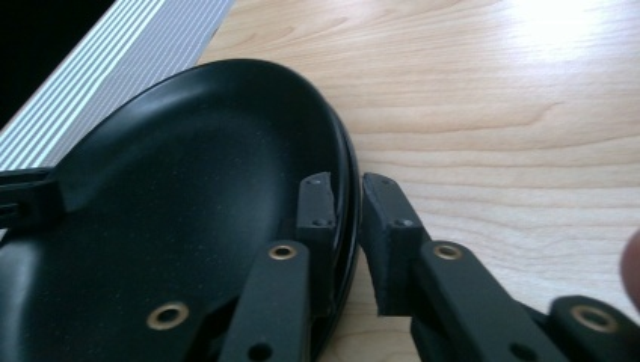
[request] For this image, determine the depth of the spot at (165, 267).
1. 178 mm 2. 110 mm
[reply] 1
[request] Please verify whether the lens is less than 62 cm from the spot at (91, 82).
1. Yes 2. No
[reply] 1
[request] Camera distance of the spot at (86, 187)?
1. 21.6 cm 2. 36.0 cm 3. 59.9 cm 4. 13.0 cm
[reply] 1
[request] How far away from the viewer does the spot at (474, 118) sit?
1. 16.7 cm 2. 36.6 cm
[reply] 1
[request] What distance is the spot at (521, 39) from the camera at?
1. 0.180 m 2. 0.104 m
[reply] 1
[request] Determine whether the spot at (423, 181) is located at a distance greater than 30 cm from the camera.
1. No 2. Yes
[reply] 1
